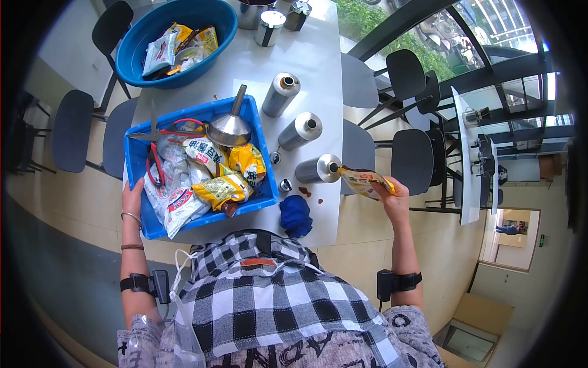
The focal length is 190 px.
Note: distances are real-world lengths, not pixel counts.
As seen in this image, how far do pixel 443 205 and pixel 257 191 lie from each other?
1971 mm

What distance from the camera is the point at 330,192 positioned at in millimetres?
600

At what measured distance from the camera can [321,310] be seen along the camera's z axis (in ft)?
0.564

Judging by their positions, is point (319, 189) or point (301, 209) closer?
point (301, 209)

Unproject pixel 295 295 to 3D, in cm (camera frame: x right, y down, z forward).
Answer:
(0.2, 13.2, 19.8)

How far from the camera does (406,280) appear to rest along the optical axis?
304 millimetres

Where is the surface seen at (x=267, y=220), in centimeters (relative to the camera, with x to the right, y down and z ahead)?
(-7.5, 10.1, 52.7)

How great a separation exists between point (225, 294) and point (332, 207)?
47.9 cm

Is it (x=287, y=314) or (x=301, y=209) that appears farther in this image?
(x=301, y=209)

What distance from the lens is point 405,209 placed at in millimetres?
333

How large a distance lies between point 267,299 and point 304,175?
427 mm

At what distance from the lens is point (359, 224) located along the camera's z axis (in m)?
1.510

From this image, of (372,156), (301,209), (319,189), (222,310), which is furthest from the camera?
(372,156)

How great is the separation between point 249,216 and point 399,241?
0.383 meters

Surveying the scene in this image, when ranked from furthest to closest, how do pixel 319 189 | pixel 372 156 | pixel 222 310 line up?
pixel 372 156 → pixel 319 189 → pixel 222 310

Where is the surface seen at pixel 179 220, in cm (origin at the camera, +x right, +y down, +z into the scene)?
(-24.0, 7.5, 33.8)

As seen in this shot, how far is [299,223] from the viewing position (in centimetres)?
51.1

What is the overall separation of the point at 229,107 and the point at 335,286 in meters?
0.415

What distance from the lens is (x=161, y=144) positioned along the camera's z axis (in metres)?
0.381

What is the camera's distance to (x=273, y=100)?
442 millimetres

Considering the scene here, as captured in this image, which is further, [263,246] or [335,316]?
[263,246]

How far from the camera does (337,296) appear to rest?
7.54 inches

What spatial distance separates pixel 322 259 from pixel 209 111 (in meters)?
1.723
